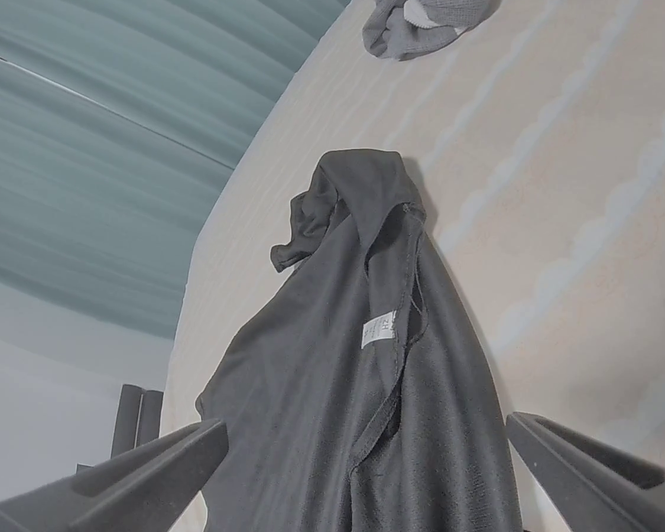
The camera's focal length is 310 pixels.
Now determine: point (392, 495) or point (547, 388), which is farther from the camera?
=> Point (392, 495)
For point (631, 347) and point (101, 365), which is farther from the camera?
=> Point (101, 365)
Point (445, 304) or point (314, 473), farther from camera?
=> Point (314, 473)
